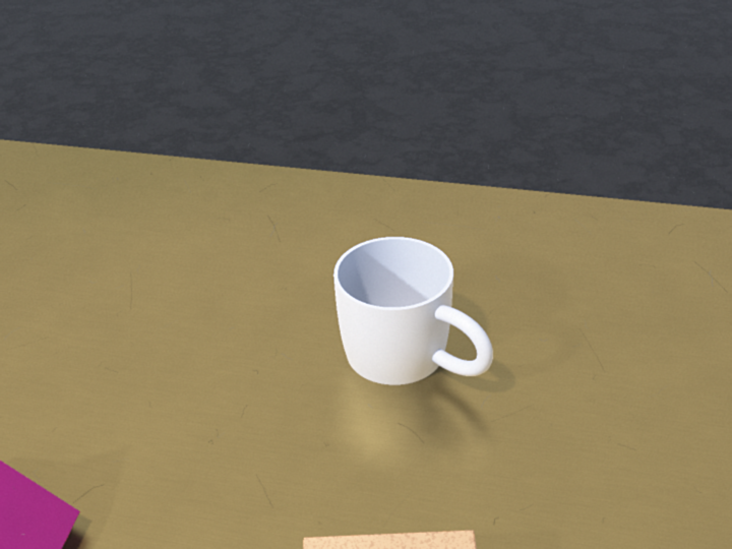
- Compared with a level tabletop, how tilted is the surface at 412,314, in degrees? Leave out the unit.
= 90
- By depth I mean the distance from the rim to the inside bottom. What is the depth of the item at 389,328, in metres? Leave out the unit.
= 0.067
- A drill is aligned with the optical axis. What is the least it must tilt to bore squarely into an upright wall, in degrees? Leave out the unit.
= 38
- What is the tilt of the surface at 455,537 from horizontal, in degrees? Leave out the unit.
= 1
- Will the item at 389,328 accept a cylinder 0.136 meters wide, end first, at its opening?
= No.
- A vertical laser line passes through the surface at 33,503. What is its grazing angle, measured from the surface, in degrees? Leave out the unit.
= 45
